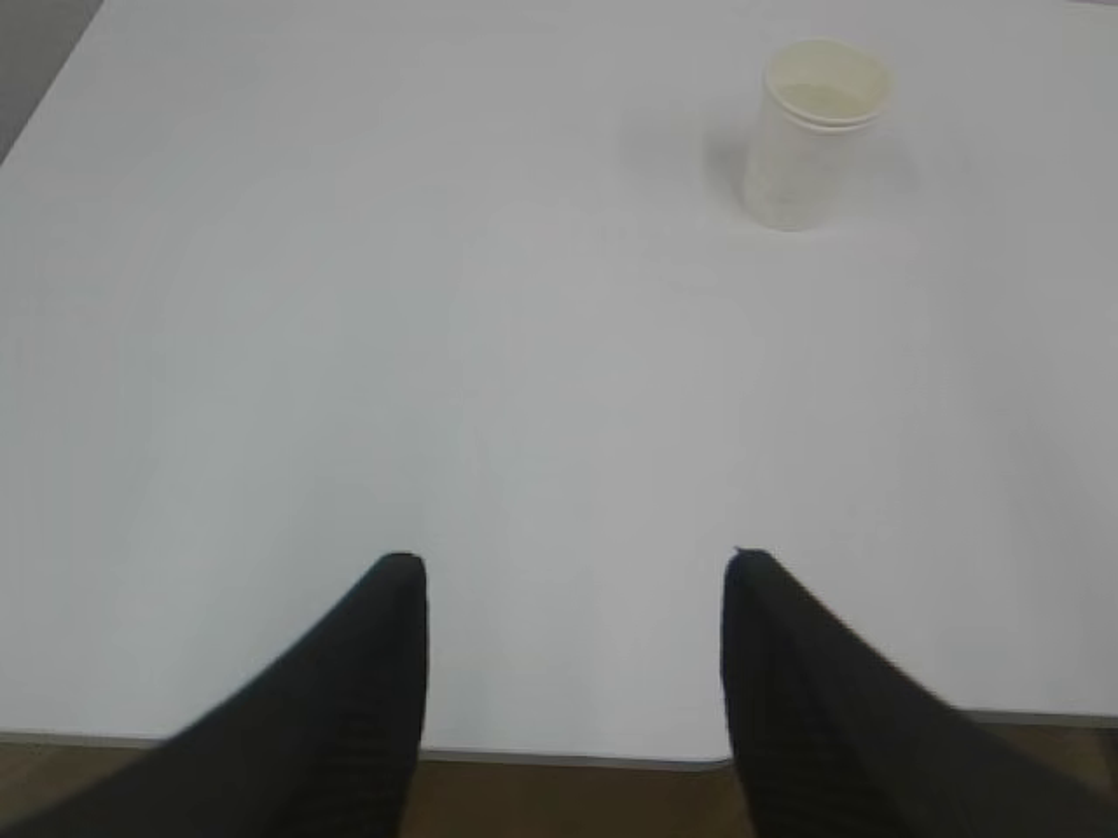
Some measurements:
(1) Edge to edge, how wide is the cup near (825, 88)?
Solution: 4.6 cm
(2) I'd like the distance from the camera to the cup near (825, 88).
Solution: 42.3 cm
